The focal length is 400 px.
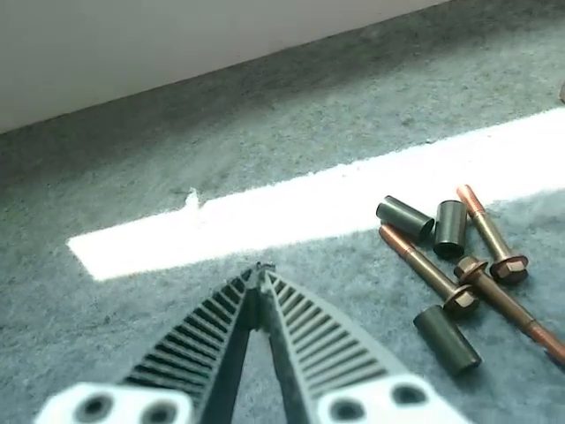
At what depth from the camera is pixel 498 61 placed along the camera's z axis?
1.150ft

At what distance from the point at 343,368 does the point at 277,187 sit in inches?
9.32

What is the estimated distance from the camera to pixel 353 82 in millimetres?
379

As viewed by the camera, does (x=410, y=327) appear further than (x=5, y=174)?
No

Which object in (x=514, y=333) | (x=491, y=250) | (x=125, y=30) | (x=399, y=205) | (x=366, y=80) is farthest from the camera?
(x=125, y=30)

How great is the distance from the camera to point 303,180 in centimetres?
31.3

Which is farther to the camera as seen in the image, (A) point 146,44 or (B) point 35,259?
(A) point 146,44

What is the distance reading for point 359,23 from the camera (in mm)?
437

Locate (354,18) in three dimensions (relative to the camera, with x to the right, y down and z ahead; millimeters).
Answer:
(78, -206, 432)

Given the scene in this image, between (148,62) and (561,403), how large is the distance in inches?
17.90

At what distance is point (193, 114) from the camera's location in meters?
0.408

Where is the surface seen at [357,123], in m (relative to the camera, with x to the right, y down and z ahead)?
(0.064, -0.075, 0.341)

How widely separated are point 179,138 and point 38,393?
0.774 ft

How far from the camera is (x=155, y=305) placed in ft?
0.893

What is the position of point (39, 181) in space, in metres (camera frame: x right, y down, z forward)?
(-0.240, -0.028, 0.395)

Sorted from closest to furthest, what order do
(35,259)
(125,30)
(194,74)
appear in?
(35,259)
(125,30)
(194,74)

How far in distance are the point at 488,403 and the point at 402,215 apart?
112mm

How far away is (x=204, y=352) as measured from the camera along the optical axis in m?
0.091

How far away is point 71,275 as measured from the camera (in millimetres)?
307

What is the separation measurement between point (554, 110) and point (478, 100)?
0.179 feet

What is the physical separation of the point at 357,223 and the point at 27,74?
1.302ft

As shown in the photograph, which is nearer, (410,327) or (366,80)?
(410,327)

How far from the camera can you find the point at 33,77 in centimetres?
43.7
